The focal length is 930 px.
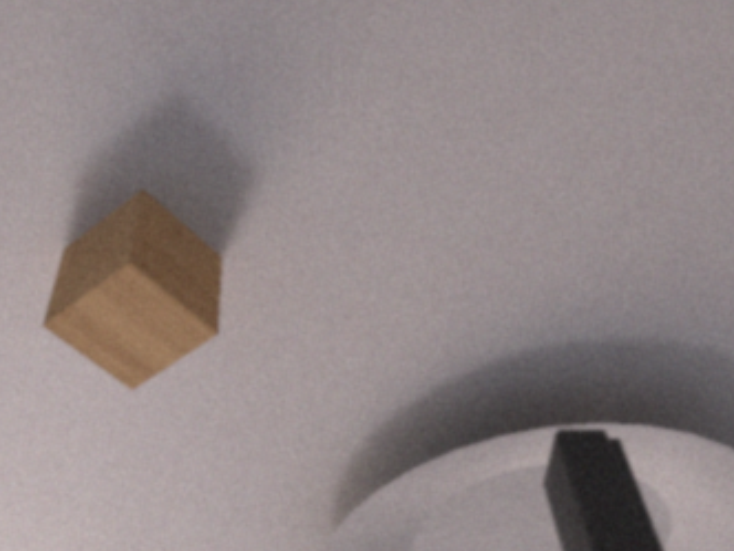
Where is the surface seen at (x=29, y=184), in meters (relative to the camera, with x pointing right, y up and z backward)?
(-0.080, 0.021, -0.215)

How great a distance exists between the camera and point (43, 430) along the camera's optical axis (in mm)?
270

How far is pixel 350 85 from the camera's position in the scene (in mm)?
207

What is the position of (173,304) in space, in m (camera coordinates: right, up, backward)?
(-0.043, -0.006, -0.206)

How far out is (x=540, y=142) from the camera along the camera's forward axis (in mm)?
221

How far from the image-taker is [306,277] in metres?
0.241

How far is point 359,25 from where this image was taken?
19.8 centimetres

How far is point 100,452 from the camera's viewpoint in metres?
0.278

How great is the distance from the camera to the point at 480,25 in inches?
7.89

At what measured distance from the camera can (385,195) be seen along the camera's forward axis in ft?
0.745
